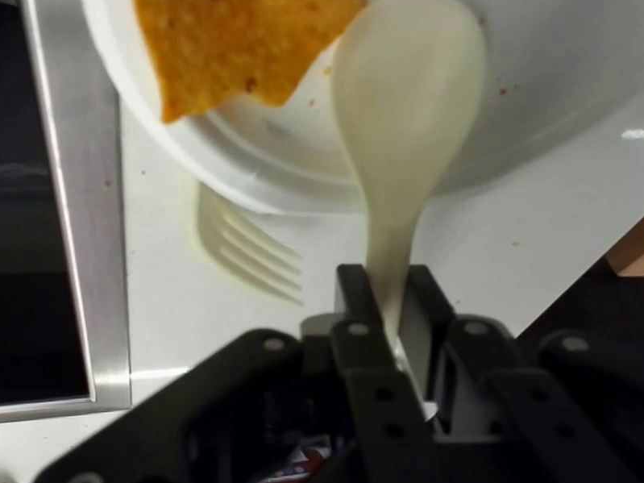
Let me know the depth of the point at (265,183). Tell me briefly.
6.1 inches.
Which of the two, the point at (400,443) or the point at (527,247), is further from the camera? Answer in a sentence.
The point at (527,247), it's more distant.
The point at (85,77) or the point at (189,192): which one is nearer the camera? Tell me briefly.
Should be the point at (85,77).
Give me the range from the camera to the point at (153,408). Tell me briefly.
Maybe 3.9 inches.
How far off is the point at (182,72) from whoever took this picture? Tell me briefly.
Roughly 4.7 inches from the viewpoint.
